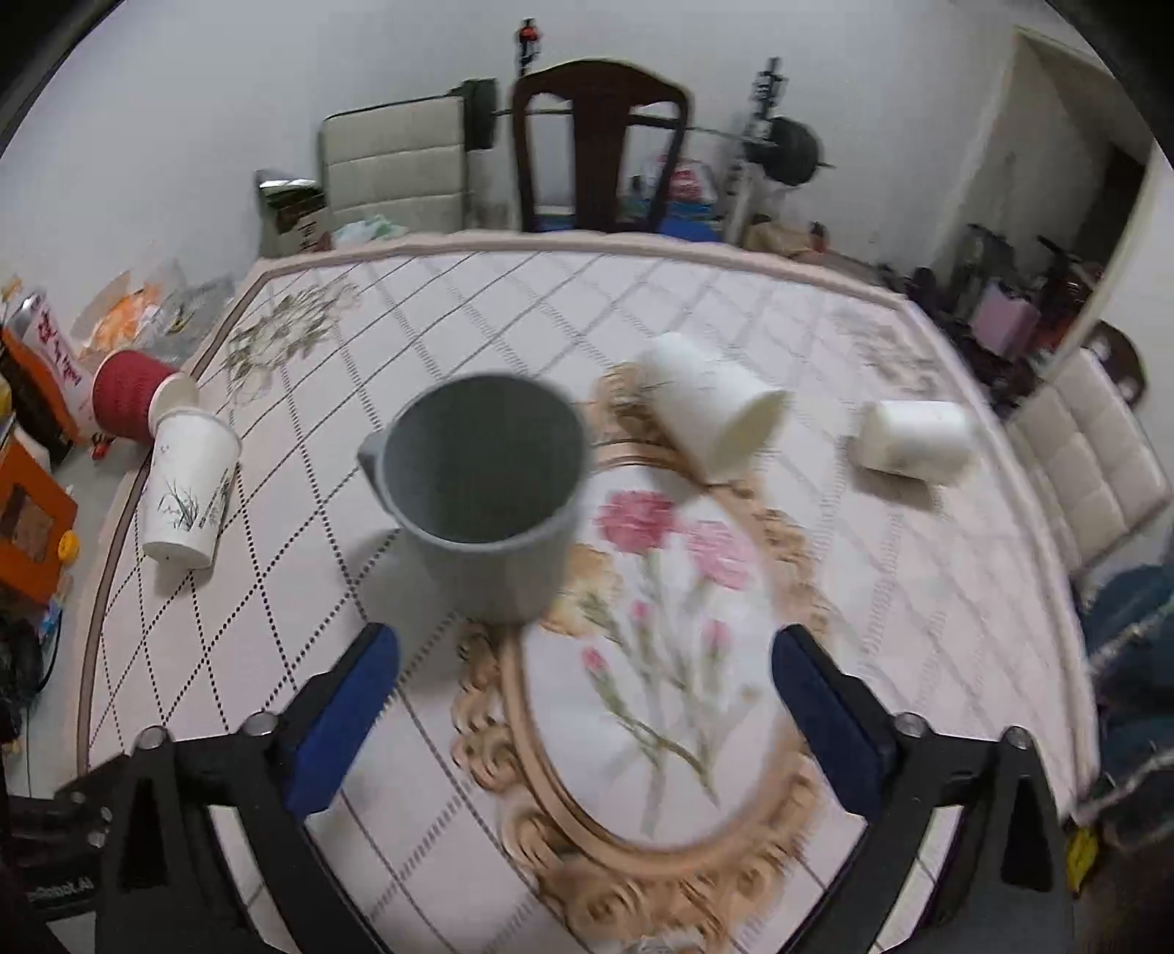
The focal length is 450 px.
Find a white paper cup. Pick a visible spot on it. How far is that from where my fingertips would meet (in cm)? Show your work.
Where the fingertips would meet: at (586, 624), depth ≈ 12.9 cm
White paper cup: at (719, 412), depth ≈ 24.0 cm
Forward = object depth − fingertip depth = 24.0 − 12.9 = 11.1 cm
Right of the fingertips ≈ 7.5 cm
Down from the fingertips ≈ -8.5 cm
Distance = √(forward² + right² + down²) = √(11.1² + 7.5² + (-8.5)²) = 15.9 cm
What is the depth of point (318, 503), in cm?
25.6
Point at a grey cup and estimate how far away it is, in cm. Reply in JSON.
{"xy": [483, 465], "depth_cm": 20.4}
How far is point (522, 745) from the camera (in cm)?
19.5
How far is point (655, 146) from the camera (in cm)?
151.4
